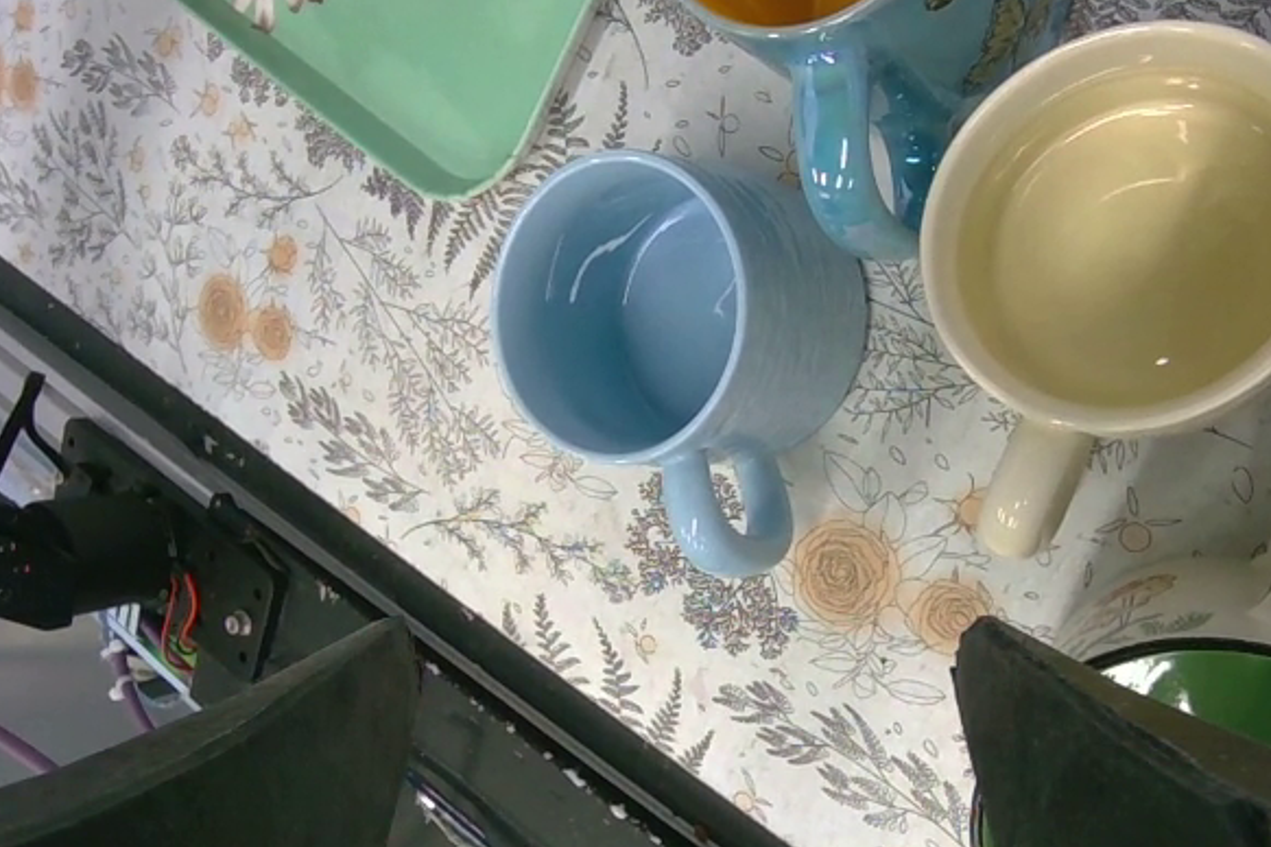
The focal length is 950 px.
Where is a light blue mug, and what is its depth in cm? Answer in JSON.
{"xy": [678, 291], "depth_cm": 35.4}
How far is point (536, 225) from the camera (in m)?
0.293
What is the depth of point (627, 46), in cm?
35.8
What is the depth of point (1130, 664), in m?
0.197
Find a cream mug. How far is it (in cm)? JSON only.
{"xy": [1147, 188], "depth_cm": 27.6}
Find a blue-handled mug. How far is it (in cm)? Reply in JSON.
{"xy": [889, 46], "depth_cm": 22.0}
